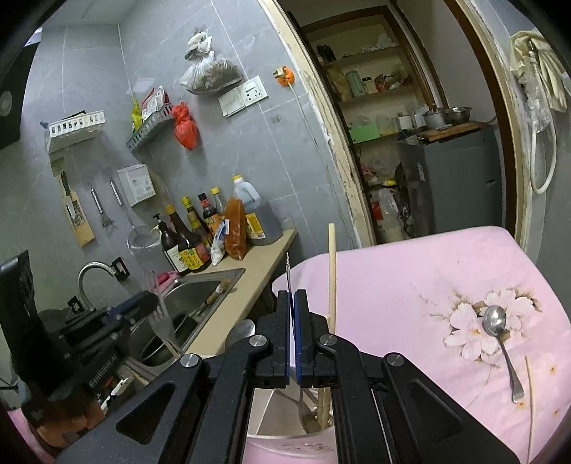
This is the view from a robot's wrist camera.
What is the true 3D distance from the holder at pixel (286, 428) to the spot at (260, 93), in millimetres? The real-world distance between the holder at pixel (286, 428) and the spot at (260, 93) is approximately 786 mm.
What is the true 3D distance from the spot at (430, 252) to the spot at (446, 145), in millimetres? The real-world distance between the spot at (430, 252) and the spot at (446, 145) is approximately 763 mm.
What is the true 3D distance from the spot at (342, 77) to the spot at (288, 191), in millimetres? The real-world distance between the spot at (342, 77) and the spot at (288, 191) is approximately 1498 mm.
What is the true 3D distance from the spot at (120, 174) to the spot at (386, 148), in millimetres? The real-world distance between the spot at (120, 174) and the spot at (386, 148) is approximately 1934 mm.
How far is the holder at pixel (286, 428) from where the picture was taken, in millimetres? Looking through the camera, the holder at pixel (286, 428) is about 145 mm away.
